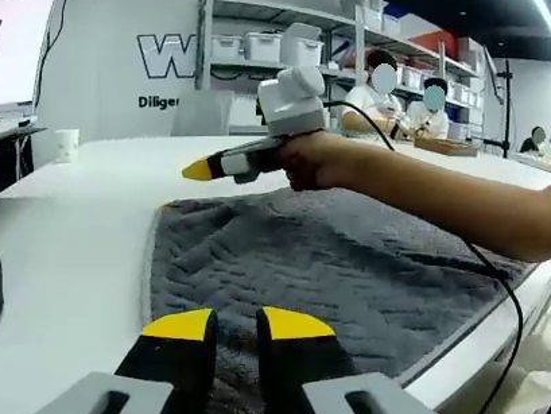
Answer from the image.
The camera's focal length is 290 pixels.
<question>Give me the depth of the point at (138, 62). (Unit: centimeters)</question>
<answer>228.1</answer>
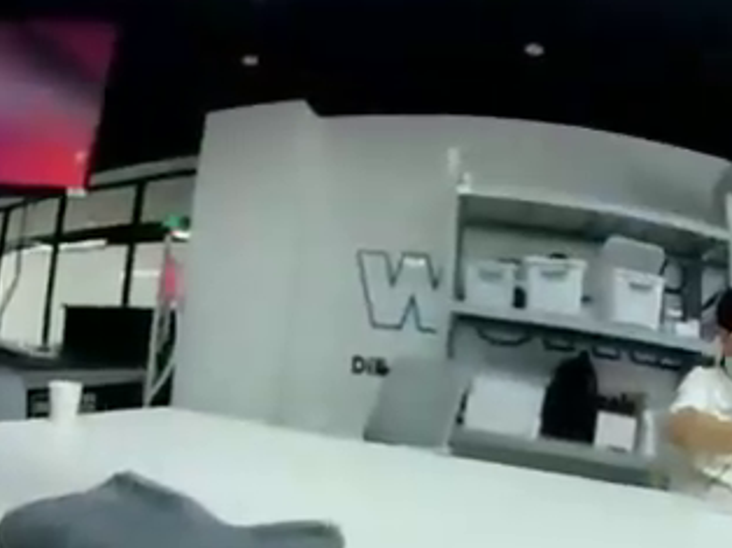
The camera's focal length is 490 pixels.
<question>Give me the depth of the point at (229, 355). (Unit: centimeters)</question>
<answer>291.0</answer>
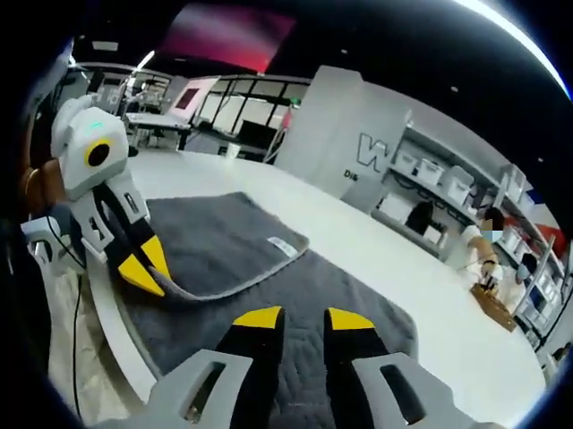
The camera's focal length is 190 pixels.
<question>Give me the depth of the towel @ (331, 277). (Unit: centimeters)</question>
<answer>31.4</answer>
